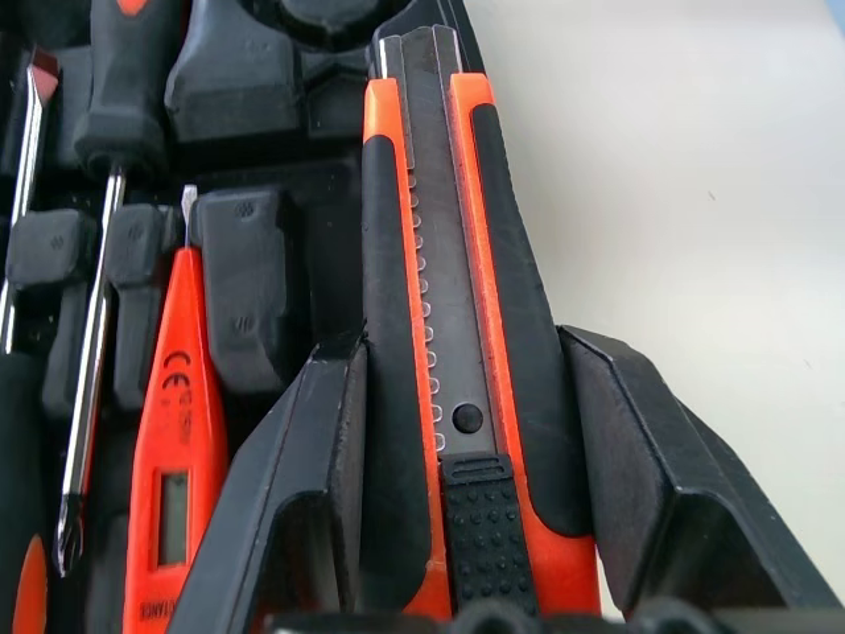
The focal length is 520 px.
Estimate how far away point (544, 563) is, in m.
0.07
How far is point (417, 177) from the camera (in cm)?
10.2
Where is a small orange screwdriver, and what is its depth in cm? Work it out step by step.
Location: (180, 449)
Edge pixels: (138, 436), (226, 448)
Size in pixels = sqrt((226 - 138)^2 + (448 - 436)^2) = 89 px
True size ≈ 1.7 cm
Depth = focal length * true size / size in pixels = 520 * 1.7 / 89 = 9.9 cm
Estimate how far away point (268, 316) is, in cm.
11.0
